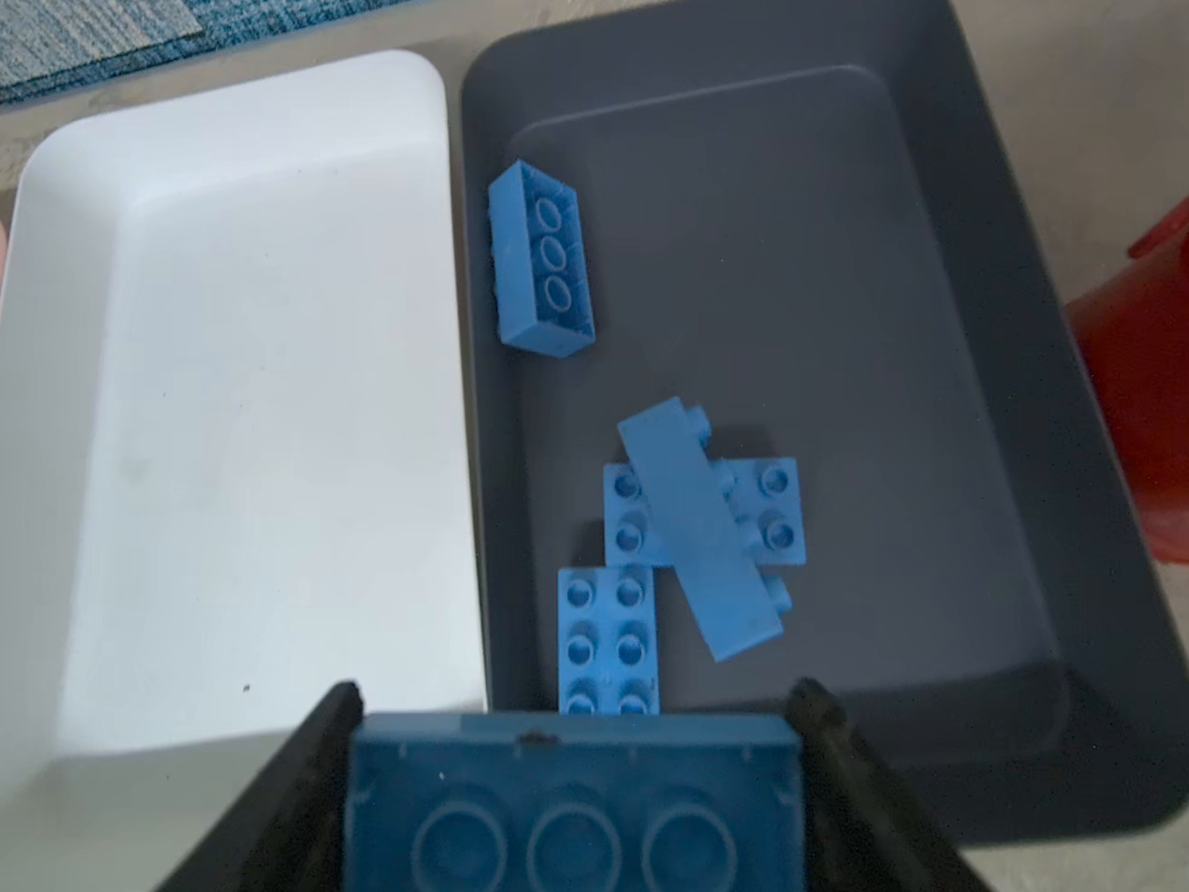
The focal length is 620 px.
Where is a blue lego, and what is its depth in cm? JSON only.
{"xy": [523, 824], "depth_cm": 7.4}
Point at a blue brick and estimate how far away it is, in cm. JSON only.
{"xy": [664, 436], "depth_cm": 17.1}
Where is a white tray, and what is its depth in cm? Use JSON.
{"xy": [213, 550], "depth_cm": 24.2}
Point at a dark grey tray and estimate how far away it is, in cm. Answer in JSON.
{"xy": [767, 132], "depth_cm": 26.3}
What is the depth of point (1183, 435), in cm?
16.2
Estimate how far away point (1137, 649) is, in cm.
17.0
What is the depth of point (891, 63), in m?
0.255
